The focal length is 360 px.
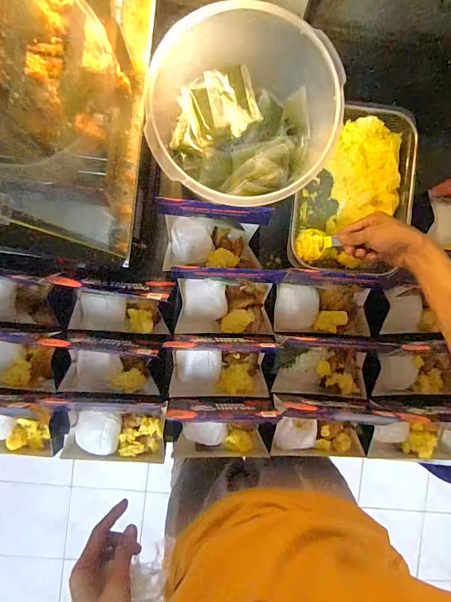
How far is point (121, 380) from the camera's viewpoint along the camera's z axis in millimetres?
643

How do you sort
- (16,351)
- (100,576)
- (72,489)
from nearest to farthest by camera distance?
(100,576) → (16,351) → (72,489)

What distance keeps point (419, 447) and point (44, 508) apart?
5.377 ft

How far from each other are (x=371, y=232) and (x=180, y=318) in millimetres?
345

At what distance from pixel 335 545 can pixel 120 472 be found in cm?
140.8

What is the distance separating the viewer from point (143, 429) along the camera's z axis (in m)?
0.652

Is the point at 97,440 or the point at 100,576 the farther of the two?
the point at 97,440

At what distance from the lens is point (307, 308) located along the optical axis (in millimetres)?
664

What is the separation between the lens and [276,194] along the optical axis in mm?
493

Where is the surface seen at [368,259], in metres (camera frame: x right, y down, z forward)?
(0.231, -0.068, 0.582)

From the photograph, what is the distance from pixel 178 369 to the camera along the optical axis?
25.33 inches

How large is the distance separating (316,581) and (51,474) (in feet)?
4.997

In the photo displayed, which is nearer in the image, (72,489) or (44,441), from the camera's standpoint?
(44,441)

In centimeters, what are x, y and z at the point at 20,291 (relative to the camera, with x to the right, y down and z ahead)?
(-36.5, -1.7, 64.0)

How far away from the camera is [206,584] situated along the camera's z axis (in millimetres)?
349

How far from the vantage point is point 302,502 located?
53.2 cm

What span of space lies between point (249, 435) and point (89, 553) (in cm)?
31.2

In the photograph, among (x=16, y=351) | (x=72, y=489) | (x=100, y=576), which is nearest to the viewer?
(x=100, y=576)

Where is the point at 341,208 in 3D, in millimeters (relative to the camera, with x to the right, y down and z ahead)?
(220, -176, 684)

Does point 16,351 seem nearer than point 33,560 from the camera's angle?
Yes

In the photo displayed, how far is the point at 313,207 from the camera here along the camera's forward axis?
68.3 cm

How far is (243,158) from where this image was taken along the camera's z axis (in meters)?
0.550

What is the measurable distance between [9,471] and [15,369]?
1164mm
